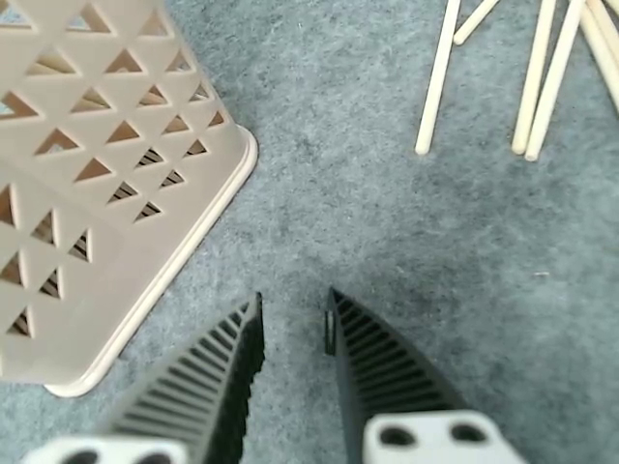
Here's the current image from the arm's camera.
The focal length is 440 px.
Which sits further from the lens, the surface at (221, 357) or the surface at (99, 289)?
surface at (99, 289)
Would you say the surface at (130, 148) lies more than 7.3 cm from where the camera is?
yep
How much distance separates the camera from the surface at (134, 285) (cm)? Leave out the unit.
16.6
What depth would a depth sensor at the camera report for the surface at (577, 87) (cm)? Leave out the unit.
16.8
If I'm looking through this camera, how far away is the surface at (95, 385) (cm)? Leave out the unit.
17.0
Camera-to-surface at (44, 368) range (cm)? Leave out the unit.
14.9
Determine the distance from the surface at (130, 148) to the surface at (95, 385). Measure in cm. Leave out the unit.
9.5
